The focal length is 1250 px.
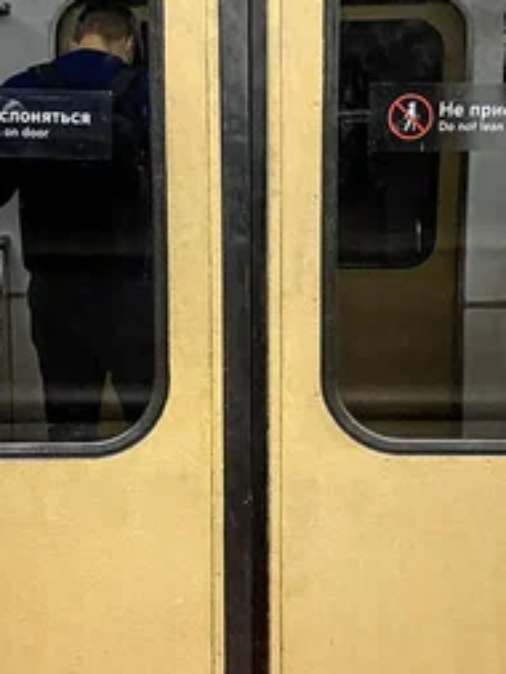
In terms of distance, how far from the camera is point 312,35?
232cm

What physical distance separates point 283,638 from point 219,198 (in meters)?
0.88

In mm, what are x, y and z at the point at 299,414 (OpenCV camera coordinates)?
(90, 150, 2423)

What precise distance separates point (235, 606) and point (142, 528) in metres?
0.24

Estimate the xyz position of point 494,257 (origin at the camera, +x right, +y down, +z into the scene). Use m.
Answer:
(0.46, -0.15, 2.41)

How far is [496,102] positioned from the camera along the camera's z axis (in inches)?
92.6

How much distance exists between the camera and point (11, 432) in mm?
2449

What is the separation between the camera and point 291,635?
98.1 inches

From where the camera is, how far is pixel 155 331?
2.41 meters

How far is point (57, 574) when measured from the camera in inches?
97.0

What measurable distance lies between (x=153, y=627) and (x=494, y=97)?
1224 millimetres

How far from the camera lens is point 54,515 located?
96.3 inches

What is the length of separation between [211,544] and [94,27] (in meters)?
1.02

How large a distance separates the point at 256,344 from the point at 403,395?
0.31 m

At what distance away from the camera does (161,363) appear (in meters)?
2.41

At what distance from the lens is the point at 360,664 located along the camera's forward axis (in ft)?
8.20

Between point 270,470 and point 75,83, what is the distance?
0.83m

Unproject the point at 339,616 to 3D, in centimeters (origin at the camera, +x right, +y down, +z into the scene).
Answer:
(17, 56, 249)
